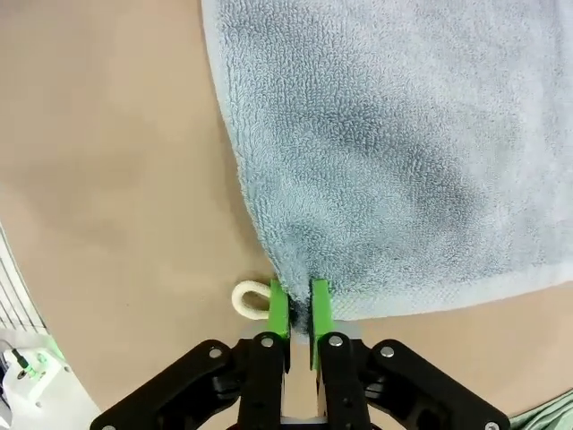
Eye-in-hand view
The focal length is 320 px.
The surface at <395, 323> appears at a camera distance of 16.9 cm.
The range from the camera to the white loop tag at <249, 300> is 16.1 cm.
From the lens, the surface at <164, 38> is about 11.3 cm away.
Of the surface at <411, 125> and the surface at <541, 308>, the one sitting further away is the surface at <541, 308>.
